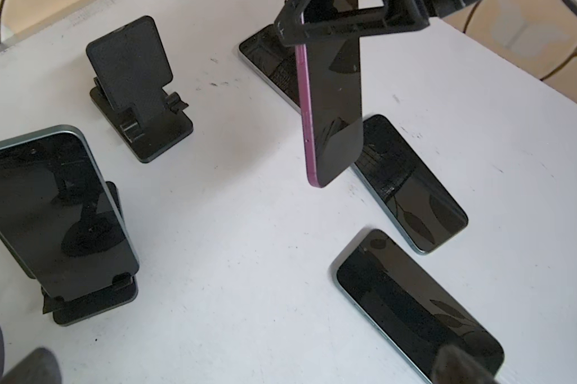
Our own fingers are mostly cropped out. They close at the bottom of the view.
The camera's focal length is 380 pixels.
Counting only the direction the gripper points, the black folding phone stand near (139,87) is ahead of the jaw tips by 297 millimetres.
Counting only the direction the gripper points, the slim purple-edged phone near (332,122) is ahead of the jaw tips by 171 millimetres.
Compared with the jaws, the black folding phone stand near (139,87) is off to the left.
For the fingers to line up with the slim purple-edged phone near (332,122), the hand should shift 58 millimetres to the right.
